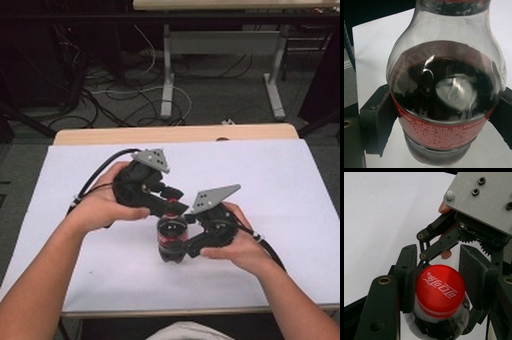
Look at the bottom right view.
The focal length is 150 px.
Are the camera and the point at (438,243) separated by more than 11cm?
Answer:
Yep
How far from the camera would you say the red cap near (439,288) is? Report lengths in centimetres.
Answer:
9.7cm
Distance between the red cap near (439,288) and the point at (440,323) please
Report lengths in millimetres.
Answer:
32mm
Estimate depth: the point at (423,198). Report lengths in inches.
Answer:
15.7in
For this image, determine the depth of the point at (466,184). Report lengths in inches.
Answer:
3.7in
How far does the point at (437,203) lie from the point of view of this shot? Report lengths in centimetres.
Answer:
39.5cm
